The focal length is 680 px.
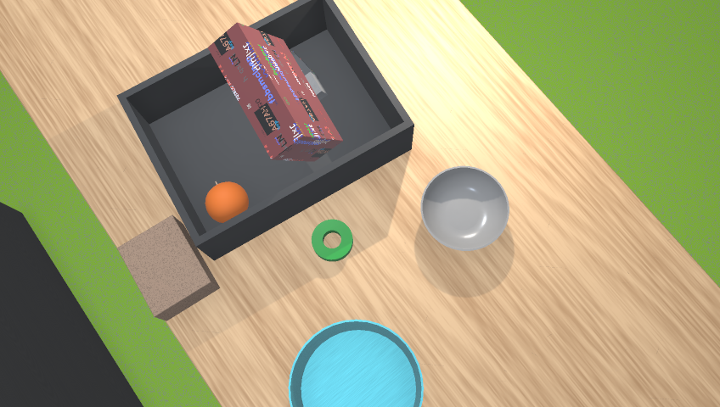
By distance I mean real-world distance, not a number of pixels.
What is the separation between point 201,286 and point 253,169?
238 mm

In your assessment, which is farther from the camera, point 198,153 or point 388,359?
point 198,153

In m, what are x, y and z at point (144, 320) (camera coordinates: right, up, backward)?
(-0.625, -0.339, -1.985)

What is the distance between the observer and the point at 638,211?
1.184m

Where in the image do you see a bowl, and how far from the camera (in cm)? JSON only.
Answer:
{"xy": [464, 208], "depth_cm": 119.2}

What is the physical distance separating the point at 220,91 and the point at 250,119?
0.745 ft

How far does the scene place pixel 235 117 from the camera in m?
1.253

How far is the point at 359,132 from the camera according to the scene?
4.059 feet

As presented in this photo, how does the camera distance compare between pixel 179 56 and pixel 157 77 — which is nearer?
pixel 157 77

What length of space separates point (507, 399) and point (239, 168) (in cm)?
60.5

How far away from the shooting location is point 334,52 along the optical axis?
4.205ft

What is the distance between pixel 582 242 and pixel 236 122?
2.128 ft

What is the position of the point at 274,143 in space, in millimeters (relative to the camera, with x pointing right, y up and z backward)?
(-132, 93, -1057)

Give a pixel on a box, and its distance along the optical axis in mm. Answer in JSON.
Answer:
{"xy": [274, 94], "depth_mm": 1053}

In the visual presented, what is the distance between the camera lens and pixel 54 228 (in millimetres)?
2069

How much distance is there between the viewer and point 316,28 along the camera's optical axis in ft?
4.173

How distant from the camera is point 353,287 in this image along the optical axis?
45.88 inches

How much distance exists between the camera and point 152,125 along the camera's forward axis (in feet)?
4.116
